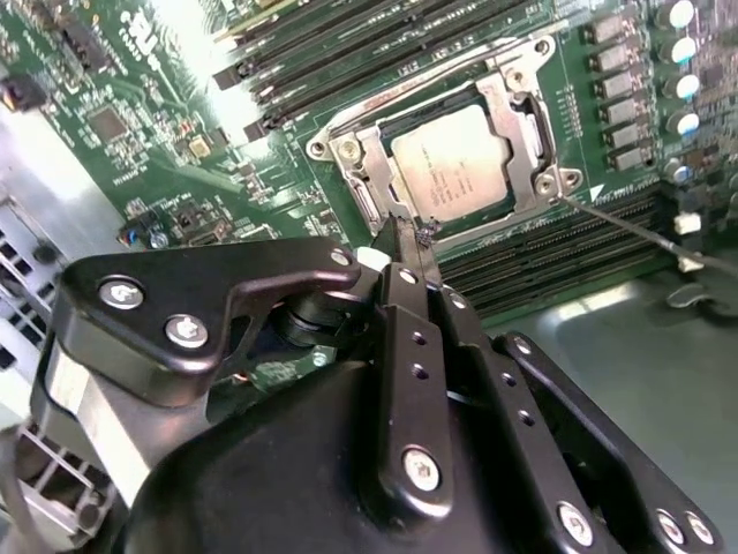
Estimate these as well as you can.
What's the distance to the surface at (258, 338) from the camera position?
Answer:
Close to 10.3 cm.
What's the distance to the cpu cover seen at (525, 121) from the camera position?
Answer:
Close to 17.5 cm.
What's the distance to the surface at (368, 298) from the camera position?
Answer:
Close to 11.4 cm.
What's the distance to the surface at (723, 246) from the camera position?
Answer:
Close to 21.3 cm.
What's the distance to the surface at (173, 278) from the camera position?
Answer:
Close to 8.0 cm.
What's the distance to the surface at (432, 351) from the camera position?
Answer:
Close to 9.1 cm.
